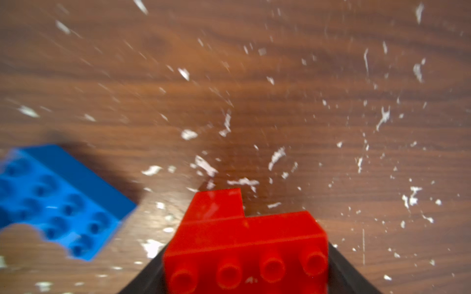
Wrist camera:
**Question:** What's the move from fingertips to the blue square brick at [54, 196], per gripper axis? (Unit: m) Use a full sentence.
**Answer:** The arm brings its fingertips to the blue square brick at [54, 196] by translating the gripper 0.109 m to the left, 0.022 m up and 0.010 m forward.

